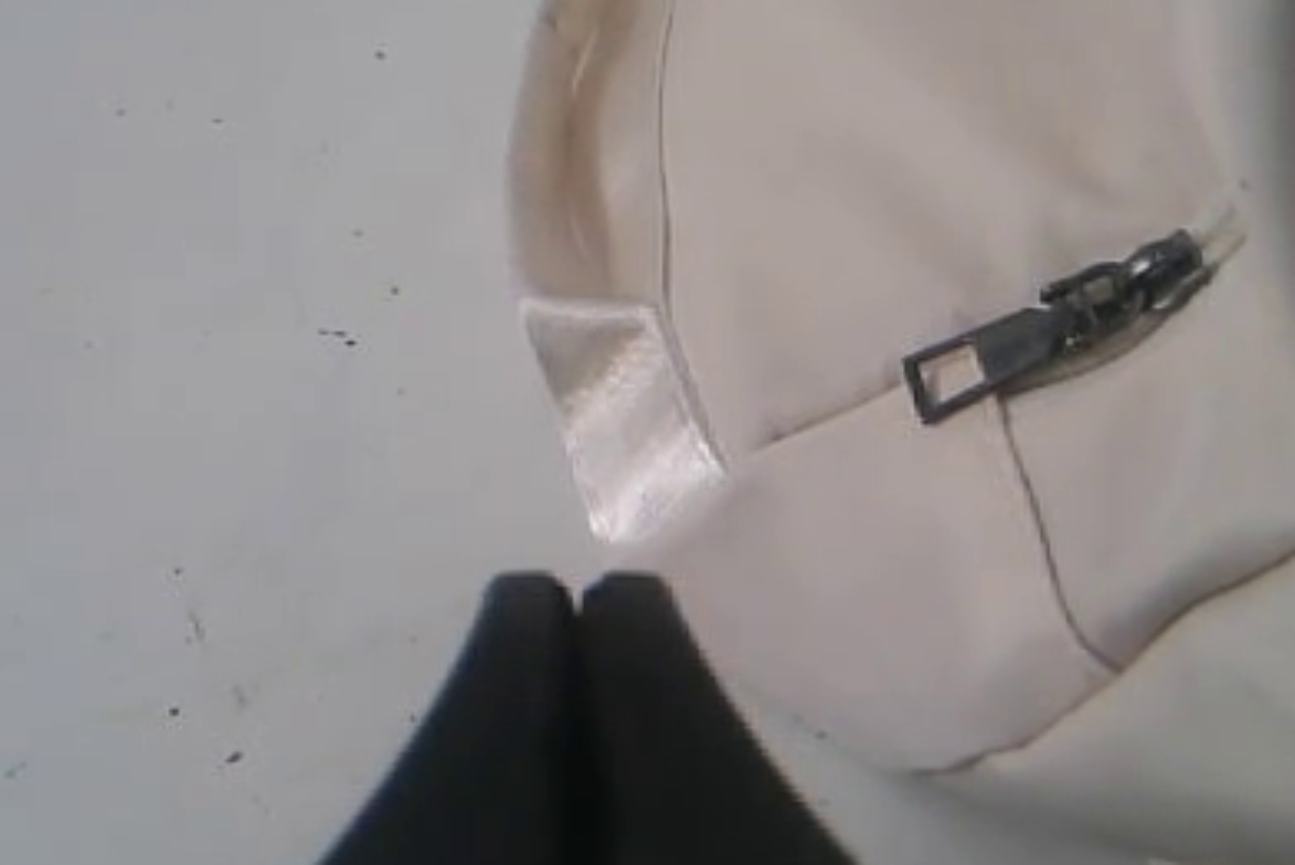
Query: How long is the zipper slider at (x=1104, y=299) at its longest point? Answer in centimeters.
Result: The physical length of the zipper slider at (x=1104, y=299) comes to roughly 3.8 cm.
